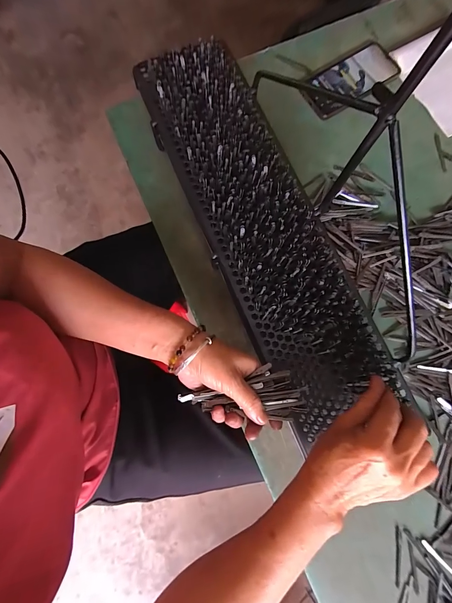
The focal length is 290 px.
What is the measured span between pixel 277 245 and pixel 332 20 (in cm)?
47.0

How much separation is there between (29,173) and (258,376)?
1.330 metres

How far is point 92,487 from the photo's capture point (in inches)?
14.23

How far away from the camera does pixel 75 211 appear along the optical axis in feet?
3.702

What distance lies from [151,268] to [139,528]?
2.830 feet

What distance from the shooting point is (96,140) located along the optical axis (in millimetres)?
1143

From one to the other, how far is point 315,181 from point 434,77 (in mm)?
276

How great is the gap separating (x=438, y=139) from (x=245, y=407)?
0.535 metres

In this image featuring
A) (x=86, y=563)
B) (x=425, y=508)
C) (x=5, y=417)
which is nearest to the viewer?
(x=5, y=417)

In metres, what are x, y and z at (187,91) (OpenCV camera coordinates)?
(-0.052, -0.283, 0.397)

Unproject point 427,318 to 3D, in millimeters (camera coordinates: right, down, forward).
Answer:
(287, 24, 419)

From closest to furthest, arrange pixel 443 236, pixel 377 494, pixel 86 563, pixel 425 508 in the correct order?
pixel 377 494, pixel 425 508, pixel 443 236, pixel 86 563

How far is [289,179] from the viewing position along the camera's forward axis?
37.5 cm

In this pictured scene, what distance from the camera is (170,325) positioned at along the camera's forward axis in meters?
0.308

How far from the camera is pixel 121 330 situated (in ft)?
1.032

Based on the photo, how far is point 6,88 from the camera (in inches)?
49.21

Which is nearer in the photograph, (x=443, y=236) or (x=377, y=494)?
(x=377, y=494)

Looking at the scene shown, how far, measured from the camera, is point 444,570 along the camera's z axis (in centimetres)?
36.4

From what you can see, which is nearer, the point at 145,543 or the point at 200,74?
the point at 200,74

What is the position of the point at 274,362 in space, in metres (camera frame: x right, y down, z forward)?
(0.059, 0.073, 0.356)

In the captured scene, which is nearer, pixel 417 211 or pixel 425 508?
pixel 425 508

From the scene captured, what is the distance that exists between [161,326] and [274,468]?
0.247 m

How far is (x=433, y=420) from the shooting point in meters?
0.399
